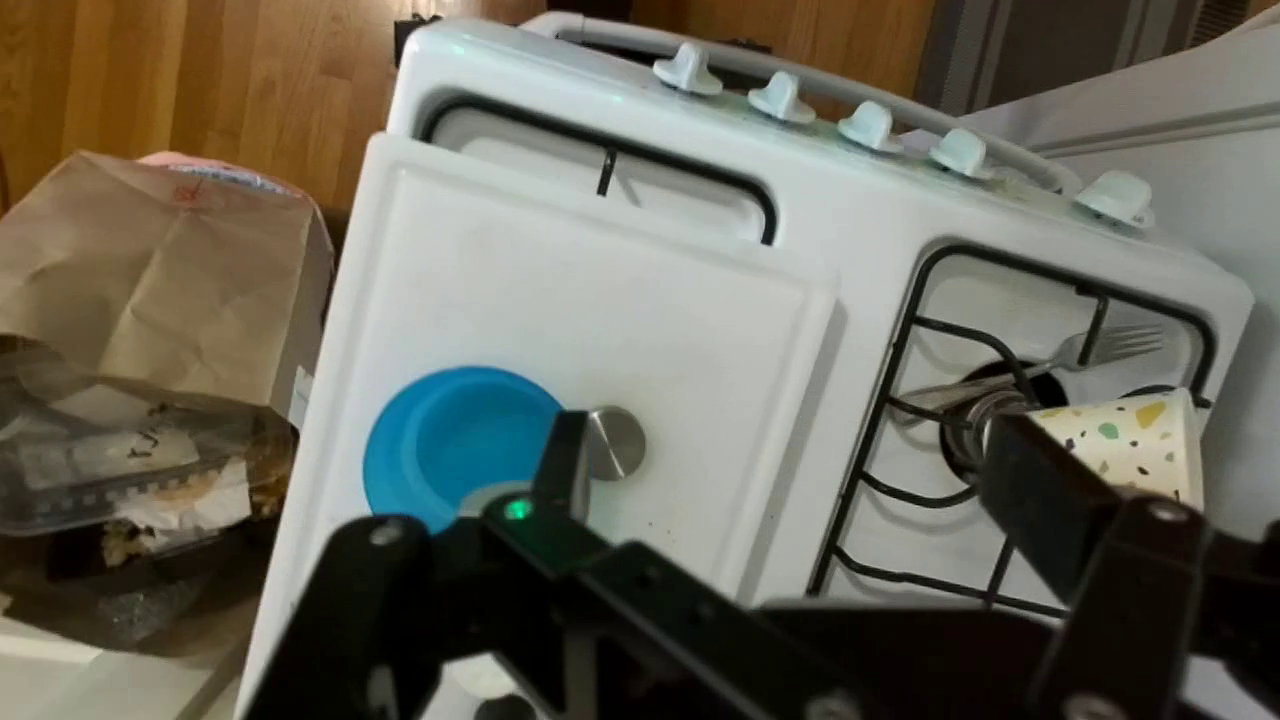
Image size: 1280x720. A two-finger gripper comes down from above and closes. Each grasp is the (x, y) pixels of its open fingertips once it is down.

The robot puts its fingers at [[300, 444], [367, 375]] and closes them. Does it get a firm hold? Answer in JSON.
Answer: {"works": false, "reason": "misses"}

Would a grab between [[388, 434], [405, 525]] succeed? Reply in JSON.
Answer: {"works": false, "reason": "slips"}

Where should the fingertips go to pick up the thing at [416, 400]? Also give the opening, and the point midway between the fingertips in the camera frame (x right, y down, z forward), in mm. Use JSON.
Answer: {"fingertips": [[361, 402], [422, 445]], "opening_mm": 43, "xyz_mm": [-147, 36, 427]}

